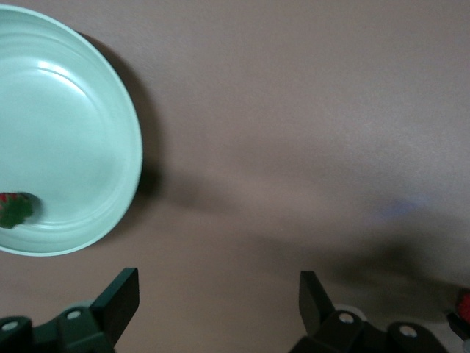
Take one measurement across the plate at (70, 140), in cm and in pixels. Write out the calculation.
Actual size ≈ 18.0 cm
Edge pixels: (71, 29), (71, 251)
Size in the image = 251 − 29 = 222 px
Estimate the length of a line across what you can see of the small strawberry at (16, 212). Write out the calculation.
Actual size ≈ 2.8 cm
Edge pixels: (16, 193), (16, 224)
Size in the image = 224 − 193 = 31 px
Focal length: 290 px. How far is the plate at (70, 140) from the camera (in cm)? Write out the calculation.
Distance = focal length × actual size / size in the image = 290 × 18.0 / 222 = 23.5 cm
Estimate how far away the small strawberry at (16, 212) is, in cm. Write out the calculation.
Distance = focal length × actual size / size in the image = 290 × 2.8 / 31 = 26.2 cm
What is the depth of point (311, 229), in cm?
26.7
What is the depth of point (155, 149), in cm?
25.1
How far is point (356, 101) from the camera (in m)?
0.238
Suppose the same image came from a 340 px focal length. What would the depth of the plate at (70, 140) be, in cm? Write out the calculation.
Distance = focal length × actual size / size in the image = 340 × 18.0 / 222 = 27.6 cm
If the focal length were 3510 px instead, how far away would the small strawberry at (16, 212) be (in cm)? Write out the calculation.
Distance = focal length × actual size / size in the image = 3510 × 2.8 / 31 = 317.0 cm
